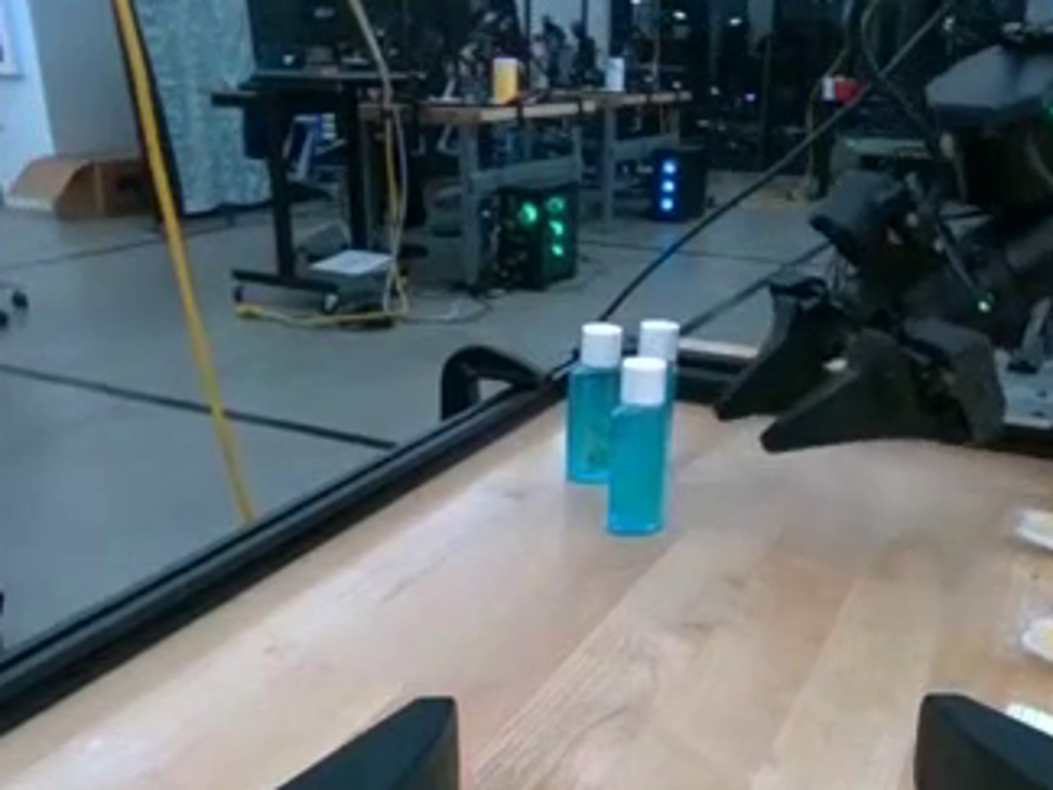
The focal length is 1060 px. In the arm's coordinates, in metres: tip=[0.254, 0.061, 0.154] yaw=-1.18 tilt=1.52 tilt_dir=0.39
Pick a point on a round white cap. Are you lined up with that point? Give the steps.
Round white cap: pixel (645, 385)
Spot straight below the gripper: below the picture
Gap right in the picture ≈ 0.019 m
Gap up in the picture ≈ 0.422 m
Picture right, in the arm's axes = (cos(yaw), sin(yaw)) = (cos(-1.18), sin(-1.18)) = (0.381, -0.925)
Picture up, in the arm's axes = (-sin(yaw), cos(yaw)) = (0.925, 0.381)
Move = gap right × picture right + gap up × picture up = 0.019 × (0.381, -0.925) + 0.422 × (0.925, 0.381) = (0.398, 0.143) m
Goal = tip + move = (0.254, 0.061) + (0.398, 0.143) = (0.652, 0.204) m
Distance to move = √(0.398² + 0.143²) = 0.423 m
Lined up (within 0.02 m)? 0.423 ≥ 0.02, so no
